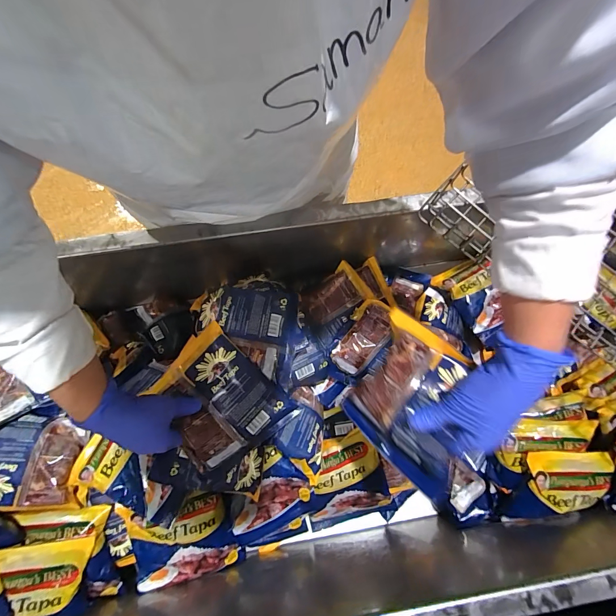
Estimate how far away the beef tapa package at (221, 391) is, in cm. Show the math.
Endpoints: (181, 350), (268, 438)
True span ≈ 16.5 cm
Span in the image = √((268 - 181)² + (438 - 350)²) = 124 px
Focal length ≈ 320 px
Distance from the camera = focal length × true span / span in the image = 320 × 16.5 / 124 = 42.6 cm
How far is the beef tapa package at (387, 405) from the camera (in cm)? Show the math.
Endpoints: (376, 302), (436, 503)
True span ≈ 22.8 cm
Span in the image = √((436 - 376)² + (503 - 302)²) = 210 px
Distance from the camera = focal length × true span / span in the image = 320 × 22.8 / 210 = 34.7 cm
